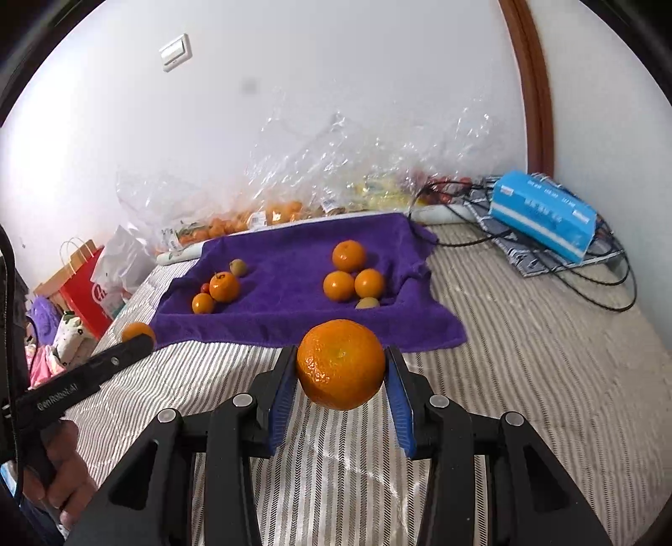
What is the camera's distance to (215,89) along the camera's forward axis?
405 millimetres

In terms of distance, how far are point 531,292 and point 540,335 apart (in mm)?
65

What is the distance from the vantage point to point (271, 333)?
253 millimetres

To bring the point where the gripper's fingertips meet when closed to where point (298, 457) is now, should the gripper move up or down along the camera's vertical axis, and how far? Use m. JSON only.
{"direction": "down", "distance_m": 0.093}

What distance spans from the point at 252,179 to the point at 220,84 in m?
0.257

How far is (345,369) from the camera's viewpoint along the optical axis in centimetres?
9.8

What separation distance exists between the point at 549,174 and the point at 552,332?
0.475 meters

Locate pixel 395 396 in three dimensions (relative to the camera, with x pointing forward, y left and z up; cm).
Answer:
(9.1, -2.1, -4.2)

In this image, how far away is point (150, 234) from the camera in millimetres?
462

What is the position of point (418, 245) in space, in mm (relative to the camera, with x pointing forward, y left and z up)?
(330, -102, 54)

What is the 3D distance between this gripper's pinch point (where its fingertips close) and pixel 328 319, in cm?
10.4

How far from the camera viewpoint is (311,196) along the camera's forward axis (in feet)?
1.537

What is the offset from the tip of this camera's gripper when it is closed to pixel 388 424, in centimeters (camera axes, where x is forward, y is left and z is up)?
(4.4, -3.4, -6.8)

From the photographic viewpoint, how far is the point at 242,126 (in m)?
0.466

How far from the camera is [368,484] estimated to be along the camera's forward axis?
0.139 m

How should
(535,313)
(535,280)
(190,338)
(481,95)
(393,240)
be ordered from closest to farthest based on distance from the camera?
(535,313)
(535,280)
(190,338)
(393,240)
(481,95)

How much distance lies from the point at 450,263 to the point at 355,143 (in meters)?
0.296

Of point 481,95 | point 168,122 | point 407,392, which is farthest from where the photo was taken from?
point 168,122

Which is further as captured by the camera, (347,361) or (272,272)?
(272,272)

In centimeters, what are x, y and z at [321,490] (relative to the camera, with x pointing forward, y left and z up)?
(14.0, 1.4, -14.4)

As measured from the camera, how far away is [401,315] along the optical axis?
0.704 ft

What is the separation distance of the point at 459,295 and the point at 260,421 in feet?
0.821

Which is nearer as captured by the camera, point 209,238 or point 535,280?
point 535,280

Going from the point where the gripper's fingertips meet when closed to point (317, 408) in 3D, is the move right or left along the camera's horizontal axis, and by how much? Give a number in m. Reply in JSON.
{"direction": "left", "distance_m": 0.021}

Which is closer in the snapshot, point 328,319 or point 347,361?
point 347,361

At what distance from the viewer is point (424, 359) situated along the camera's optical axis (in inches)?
8.36

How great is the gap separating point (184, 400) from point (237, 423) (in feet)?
0.728
